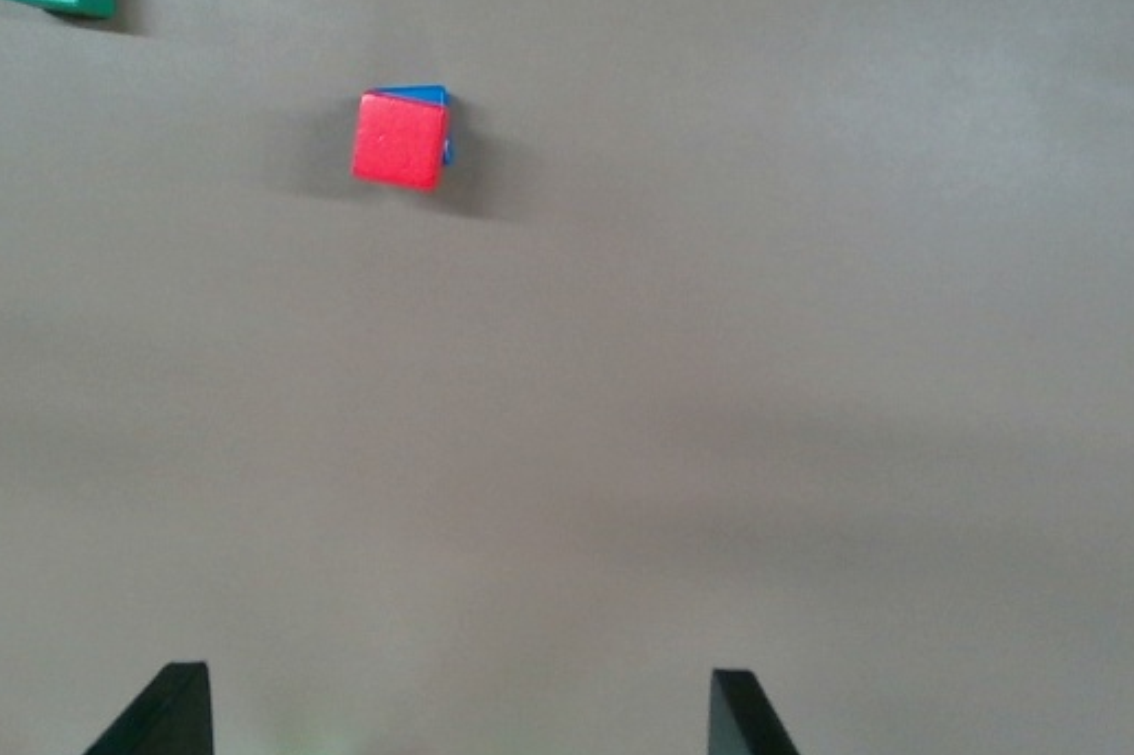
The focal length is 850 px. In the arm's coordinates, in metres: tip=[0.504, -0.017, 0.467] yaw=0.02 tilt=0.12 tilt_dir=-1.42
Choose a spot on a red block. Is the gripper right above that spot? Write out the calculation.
Red block: at (400, 137)
Going straight down, the gripper lands at: (493, 314)
Error right in the image ≈ -0.053 m
Error up in the image ≈ 0.121 m
Image right, in the arm's axes = (cos(yaw), sin(yaw)) = (cos(0.02), sin(0.02)) = (1.000, 0.020)
Image up, in the arm's axes = (-sin(yaw), cos(yaw)) = (-0.020, 1.000)
Move = error right × image right + error up × image up = -0.053 × (1.000, 0.020) + 0.121 × (-0.020, 1.000) = (-0.055, 0.120) m
Target = tip + move = (0.504, -0.017) + (-0.055, 0.120) = (0.449, 0.103) m
Distance to move = √((-0.055)² + 0.120²) = 0.132 m
Lined up (within 0.02 m)? 0.132 ≥ 0.02, so no
